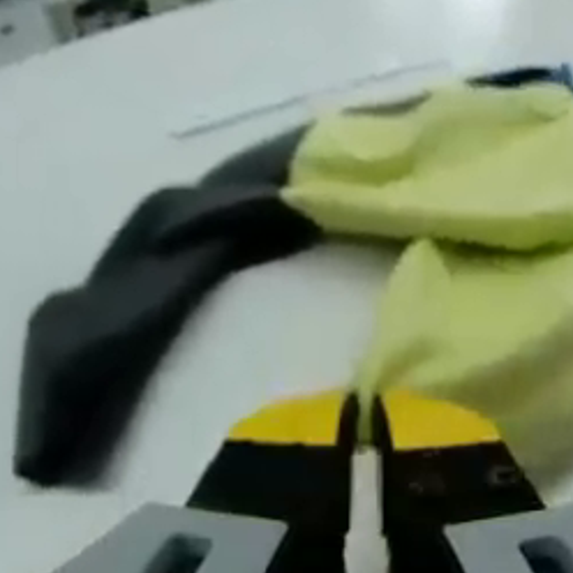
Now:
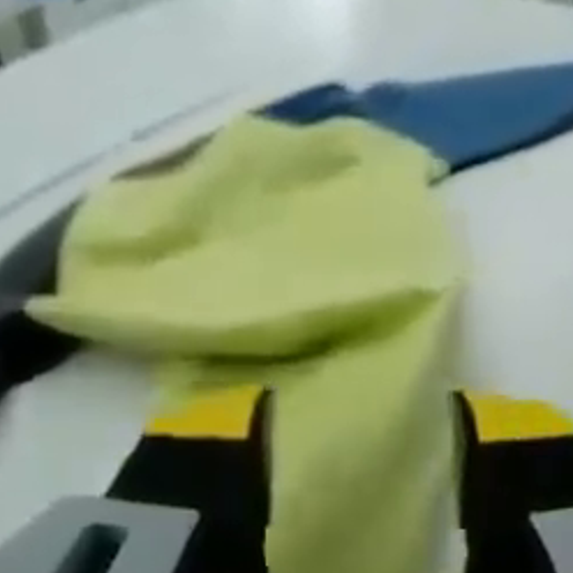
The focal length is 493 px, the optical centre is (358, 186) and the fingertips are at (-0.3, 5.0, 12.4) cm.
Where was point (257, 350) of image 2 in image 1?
[501, 242]
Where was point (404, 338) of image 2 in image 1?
out of view
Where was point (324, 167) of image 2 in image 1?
[533, 122]
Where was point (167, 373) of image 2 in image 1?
[412, 257]
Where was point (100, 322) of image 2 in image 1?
[358, 210]
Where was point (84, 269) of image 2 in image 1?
[314, 178]
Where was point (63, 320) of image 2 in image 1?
[319, 206]
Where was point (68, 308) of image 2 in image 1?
[326, 196]
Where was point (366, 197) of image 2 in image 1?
out of view
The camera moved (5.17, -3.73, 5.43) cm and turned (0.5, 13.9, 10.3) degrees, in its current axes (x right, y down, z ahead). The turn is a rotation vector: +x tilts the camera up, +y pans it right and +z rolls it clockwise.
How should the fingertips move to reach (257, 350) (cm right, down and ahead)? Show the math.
Match in image 1: (501, 242)
Lens distortion: too large to triangulate
Depth ≈ 18.5 cm
Right of the camera ≈ -4.0 cm
Down from the camera ≈ 6.5 cm
Offset = (right, down, depth) - fingertips = (-4.0, 6.5, 18.5) - (-0.3, 5.0, 12.4) = (-3.7, 1.5, 6.1) cm
Is that point where the fingertips would close? no
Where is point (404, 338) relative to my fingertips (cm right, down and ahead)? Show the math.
Match in image 1: out of view, so can't triangulate
Depth ≈ 18.0 cm
Right of the camera ≈ 1.7 cm
Down from the camera ≈ 5.8 cm
Offset = (right, down, depth) - fingertips = (1.7, 5.8, 18.0) - (-0.3, 5.0, 12.4) = (2.0, 0.8, 5.6) cm
Is that point where the fingertips would close? no
